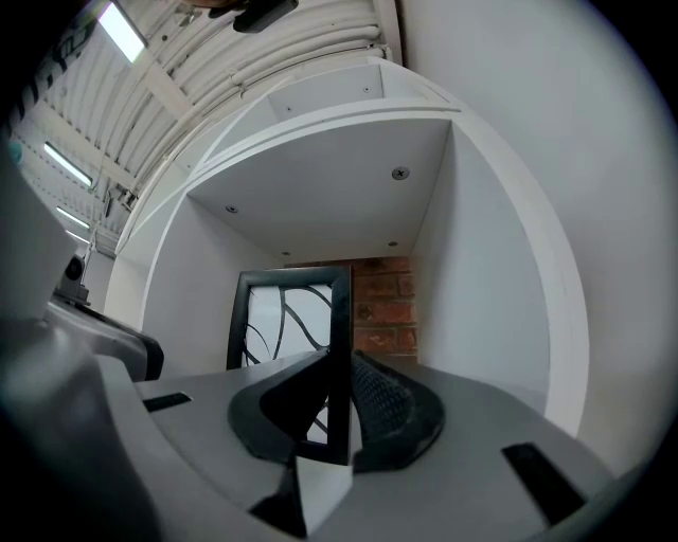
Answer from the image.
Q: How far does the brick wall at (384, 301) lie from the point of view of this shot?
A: 343 millimetres.
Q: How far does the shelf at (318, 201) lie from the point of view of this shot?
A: 163 millimetres.
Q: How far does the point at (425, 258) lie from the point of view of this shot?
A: 196 millimetres.
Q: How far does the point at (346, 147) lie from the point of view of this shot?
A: 105 millimetres.
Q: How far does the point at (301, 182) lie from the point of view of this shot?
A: 139 millimetres.
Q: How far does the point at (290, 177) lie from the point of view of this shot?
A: 132 millimetres.
